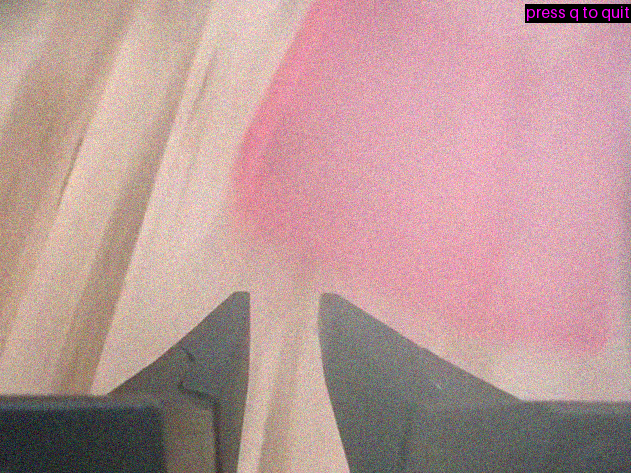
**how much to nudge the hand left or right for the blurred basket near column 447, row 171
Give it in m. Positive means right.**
0.107

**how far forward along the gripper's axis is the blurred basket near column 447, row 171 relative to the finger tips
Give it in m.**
0.160

